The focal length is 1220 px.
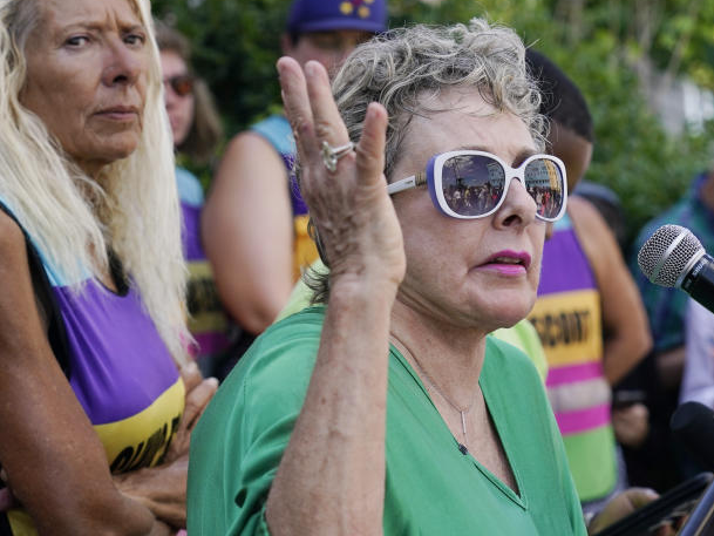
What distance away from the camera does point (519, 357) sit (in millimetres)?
2306

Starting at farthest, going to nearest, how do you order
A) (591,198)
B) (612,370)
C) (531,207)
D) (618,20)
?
(618,20)
(591,198)
(612,370)
(531,207)

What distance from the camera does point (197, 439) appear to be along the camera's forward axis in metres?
1.88

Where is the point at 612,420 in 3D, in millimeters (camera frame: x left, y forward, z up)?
(-983, 4686, -586)

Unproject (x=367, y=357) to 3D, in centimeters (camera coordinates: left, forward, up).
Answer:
(-1, 152, -11)

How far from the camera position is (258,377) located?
1708 millimetres

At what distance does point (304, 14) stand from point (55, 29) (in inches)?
71.7

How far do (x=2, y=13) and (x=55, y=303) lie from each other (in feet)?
2.31

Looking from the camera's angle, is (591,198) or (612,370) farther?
(591,198)

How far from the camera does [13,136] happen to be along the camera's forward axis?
8.22 feet

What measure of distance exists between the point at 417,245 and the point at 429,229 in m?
0.03

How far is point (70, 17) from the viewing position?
2655 millimetres

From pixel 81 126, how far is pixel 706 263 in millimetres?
1379

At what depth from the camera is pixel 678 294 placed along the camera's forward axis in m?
4.87

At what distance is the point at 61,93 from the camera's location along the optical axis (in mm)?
2628

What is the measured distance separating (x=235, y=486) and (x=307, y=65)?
58 centimetres

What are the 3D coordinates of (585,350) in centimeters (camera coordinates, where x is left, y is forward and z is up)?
(-81, 430, -29)

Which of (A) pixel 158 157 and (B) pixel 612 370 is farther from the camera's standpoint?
(B) pixel 612 370

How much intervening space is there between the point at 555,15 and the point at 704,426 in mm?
9634

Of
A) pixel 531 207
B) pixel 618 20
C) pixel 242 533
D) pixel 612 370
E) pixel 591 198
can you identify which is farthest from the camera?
pixel 618 20

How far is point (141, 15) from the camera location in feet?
9.23

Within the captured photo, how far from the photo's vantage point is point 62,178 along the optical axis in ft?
8.29
